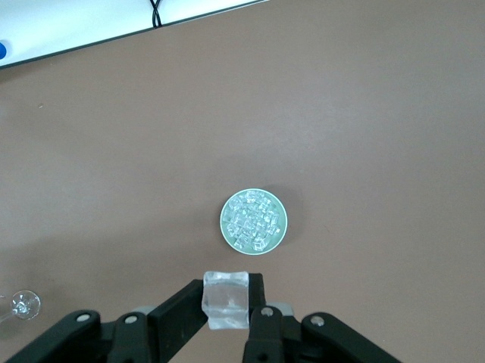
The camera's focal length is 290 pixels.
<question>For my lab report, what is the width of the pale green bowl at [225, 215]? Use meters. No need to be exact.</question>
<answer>Probably around 0.14 m.</answer>
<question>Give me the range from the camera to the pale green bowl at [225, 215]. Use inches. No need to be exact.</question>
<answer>Depth: 23 in.</answer>
